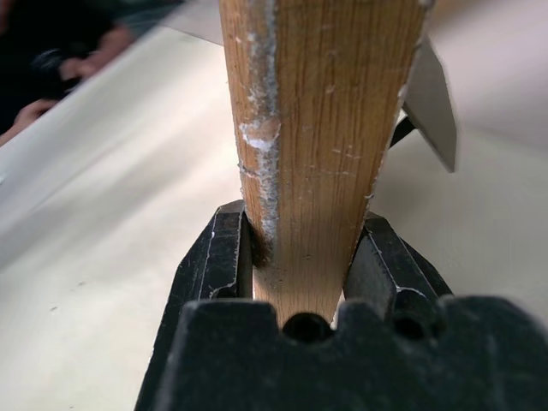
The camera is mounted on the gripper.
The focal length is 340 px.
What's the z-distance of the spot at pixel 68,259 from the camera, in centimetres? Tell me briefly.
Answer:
I'd say 26.5 centimeters.
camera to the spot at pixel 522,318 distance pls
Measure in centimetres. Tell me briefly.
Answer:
About 5.4 centimeters from the camera.
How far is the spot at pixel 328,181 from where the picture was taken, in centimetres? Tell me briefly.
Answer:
The spot at pixel 328,181 sits about 6.7 centimeters away.
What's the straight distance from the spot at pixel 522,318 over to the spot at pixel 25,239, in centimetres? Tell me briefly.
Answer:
About 38.4 centimeters, straight-line.
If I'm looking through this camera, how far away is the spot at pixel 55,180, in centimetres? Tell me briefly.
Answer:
The camera is 37.4 centimeters from the spot at pixel 55,180.
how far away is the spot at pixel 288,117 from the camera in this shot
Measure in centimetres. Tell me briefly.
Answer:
6.2 centimeters or so.
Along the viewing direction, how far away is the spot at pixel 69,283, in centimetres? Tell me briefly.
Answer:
It's about 24.6 centimeters away.
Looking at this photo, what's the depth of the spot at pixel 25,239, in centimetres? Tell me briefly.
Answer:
Around 32.1 centimeters.
